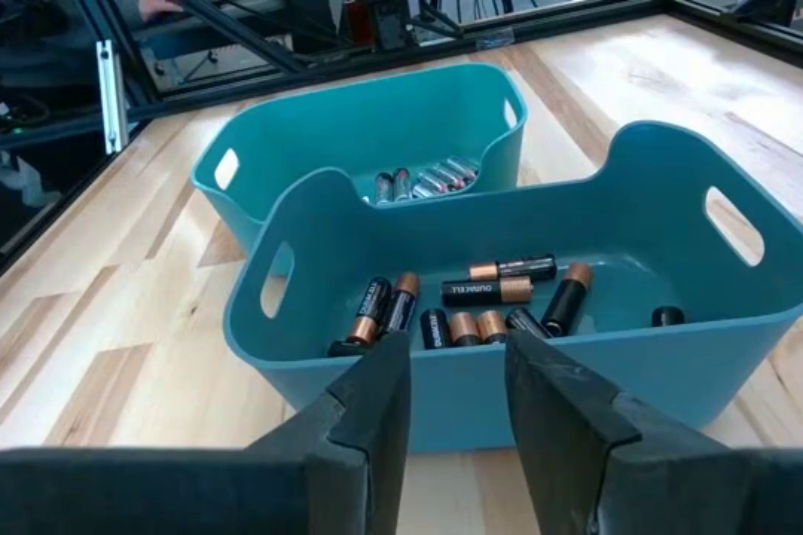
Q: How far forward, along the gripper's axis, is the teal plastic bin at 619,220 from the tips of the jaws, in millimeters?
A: 165 mm along the approach axis.
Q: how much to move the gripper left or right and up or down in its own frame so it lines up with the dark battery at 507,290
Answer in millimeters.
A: Go 44 mm right and 46 mm down.
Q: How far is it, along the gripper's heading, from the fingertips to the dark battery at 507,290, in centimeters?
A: I'd say 14.6 cm.
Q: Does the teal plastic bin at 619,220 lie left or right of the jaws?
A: Right, I think.
